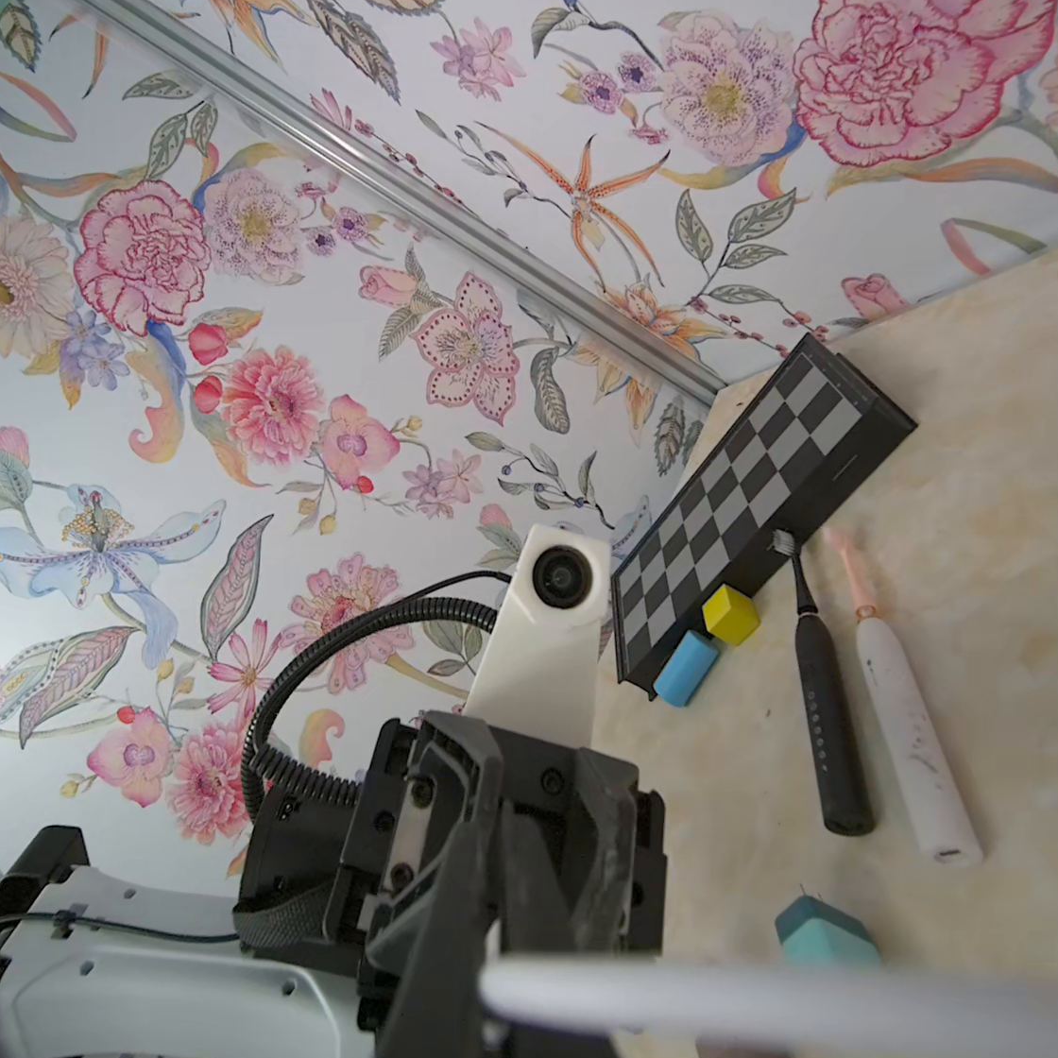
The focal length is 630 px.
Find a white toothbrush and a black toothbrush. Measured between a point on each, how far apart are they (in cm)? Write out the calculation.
White toothbrush: pixel (906, 736), depth ≈ 32.4 cm
Black toothbrush: pixel (825, 718), depth ≈ 38.0 cm
Difference in the image plane ≈ 1.5 cm
Depth difference = 38.0 - 32.4 = 5.6 cm
Total distance = √(difference in the image plane² + depth difference²) = √(1.5² + 5.6²) = 5.8 cm
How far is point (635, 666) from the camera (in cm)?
57.9
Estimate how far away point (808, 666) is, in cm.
40.8
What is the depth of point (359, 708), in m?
0.764
